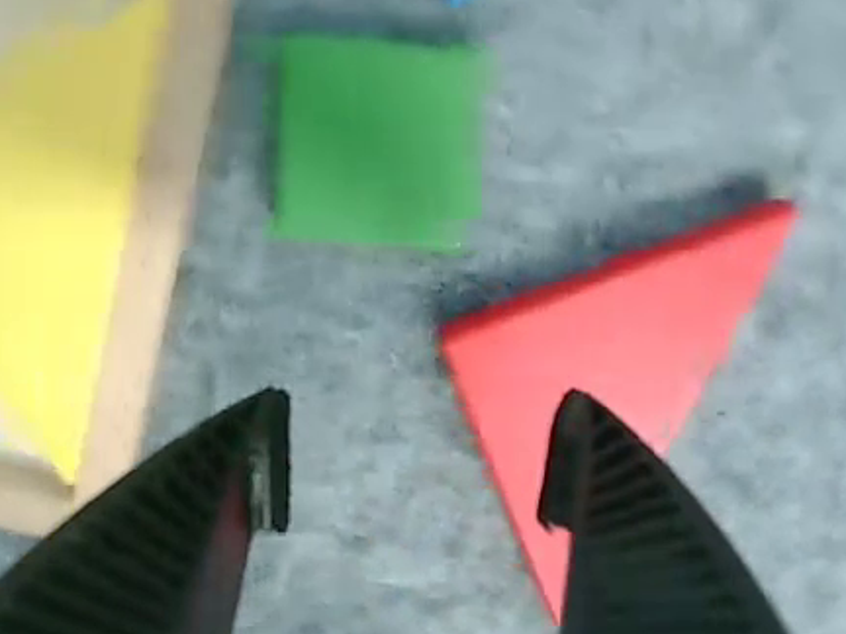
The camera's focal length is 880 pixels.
1. Would sliding the red triangle rightward in the image start closing the horizontal gap to the green square?
A: no
B: yes
A
2. Suppose the picture is shown in a mirror. Does the red triangle then appear on the right?
A: yes
B: no
B
3. Which of the green square or the red triangle sits with a smaller gap to the image's lower border?
A: the green square
B: the red triangle
B
4. After a quarter turn clockwise of the image, which of the green square or the red triangle lies closer to the left edge?
A: the green square
B: the red triangle
B
